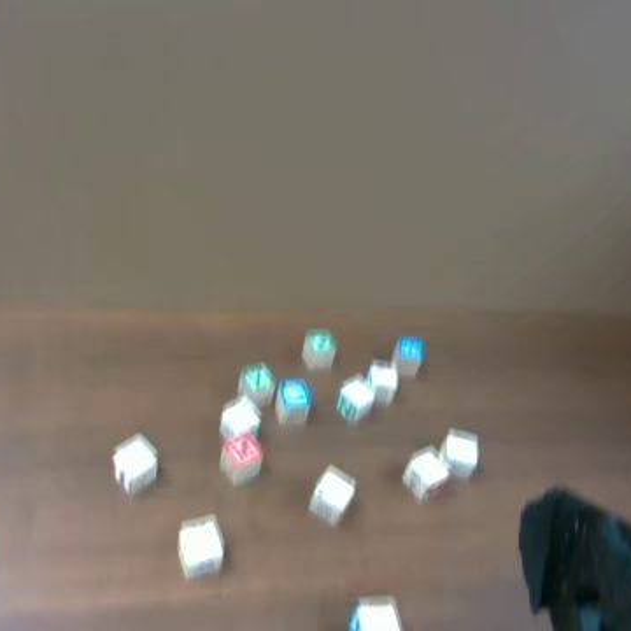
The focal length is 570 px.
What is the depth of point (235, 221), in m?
0.677
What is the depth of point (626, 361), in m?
0.783
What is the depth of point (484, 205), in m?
0.715
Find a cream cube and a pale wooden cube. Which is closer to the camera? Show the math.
Cream cube: pixel (200, 535), depth ≈ 47.9 cm
Pale wooden cube: pixel (333, 493), depth ≈ 52.8 cm
Depths: 47.9 < 52.8
Closer: cream cube
